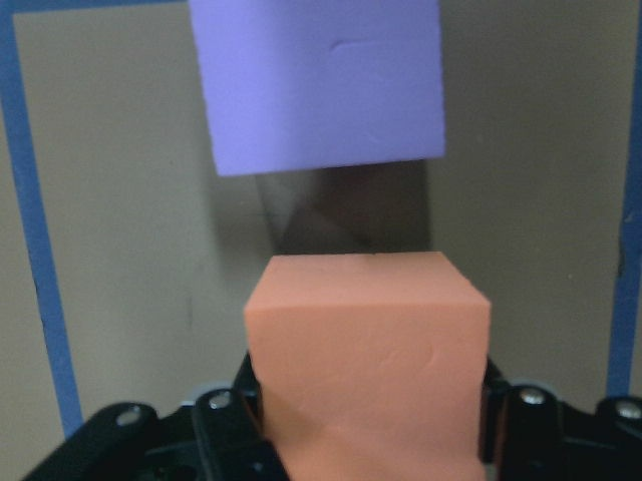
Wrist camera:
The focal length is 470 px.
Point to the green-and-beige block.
can't see any green-and-beige block
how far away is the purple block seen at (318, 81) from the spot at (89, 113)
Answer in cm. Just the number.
10.8
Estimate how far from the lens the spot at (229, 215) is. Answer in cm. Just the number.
18.3
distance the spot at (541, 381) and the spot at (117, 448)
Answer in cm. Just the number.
16.1
